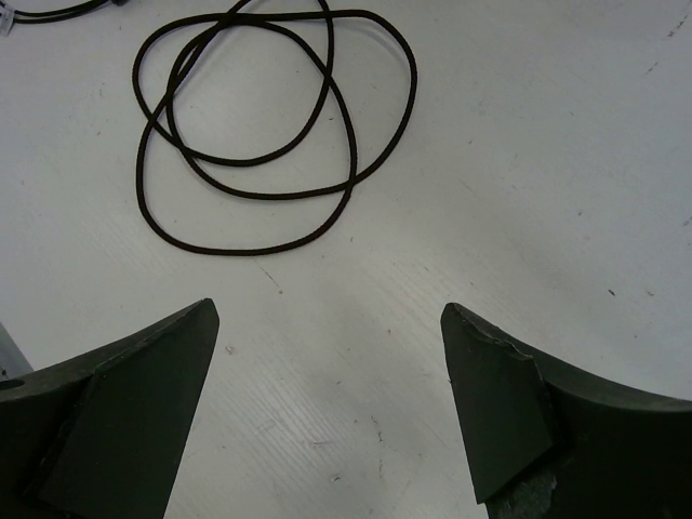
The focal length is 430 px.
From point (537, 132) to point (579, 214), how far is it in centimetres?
6.0

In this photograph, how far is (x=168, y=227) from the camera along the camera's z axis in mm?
288

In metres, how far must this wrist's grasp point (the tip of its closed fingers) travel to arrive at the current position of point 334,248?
0.127

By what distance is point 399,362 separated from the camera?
254mm

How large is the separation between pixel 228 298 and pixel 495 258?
0.170 meters

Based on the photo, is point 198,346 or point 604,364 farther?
point 604,364

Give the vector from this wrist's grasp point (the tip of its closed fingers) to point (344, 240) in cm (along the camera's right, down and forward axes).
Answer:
(0.5, -3.3, 12.4)

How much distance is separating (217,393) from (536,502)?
216mm

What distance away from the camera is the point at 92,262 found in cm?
28.8

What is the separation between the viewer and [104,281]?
285mm

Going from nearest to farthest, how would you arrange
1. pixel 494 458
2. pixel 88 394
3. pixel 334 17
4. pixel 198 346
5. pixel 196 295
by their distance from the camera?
pixel 88 394 < pixel 494 458 < pixel 198 346 < pixel 196 295 < pixel 334 17

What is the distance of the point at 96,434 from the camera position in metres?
0.077

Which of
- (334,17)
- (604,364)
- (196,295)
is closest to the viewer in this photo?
(604,364)

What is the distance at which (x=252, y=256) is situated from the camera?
278mm

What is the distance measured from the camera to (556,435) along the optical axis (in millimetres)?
75

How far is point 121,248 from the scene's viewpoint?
0.946 ft

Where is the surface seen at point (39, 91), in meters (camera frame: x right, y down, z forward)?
(-0.236, -0.134, 0.322)

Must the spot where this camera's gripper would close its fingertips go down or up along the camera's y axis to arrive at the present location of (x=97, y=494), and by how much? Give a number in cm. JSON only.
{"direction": "down", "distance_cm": 2.6}

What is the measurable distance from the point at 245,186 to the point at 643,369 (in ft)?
0.881

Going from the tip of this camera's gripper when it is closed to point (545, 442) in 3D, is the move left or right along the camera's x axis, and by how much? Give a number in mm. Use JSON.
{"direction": "right", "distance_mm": 44}

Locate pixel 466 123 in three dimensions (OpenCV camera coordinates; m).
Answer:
(0.080, -0.095, 0.281)

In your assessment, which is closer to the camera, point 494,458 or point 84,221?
point 494,458

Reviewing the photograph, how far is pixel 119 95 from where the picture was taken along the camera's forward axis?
314 millimetres

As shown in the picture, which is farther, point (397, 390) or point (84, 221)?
point (84, 221)

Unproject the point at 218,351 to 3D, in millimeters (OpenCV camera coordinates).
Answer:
(-80, 54, 267)

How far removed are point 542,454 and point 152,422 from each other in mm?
86

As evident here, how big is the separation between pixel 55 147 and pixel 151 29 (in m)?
0.116
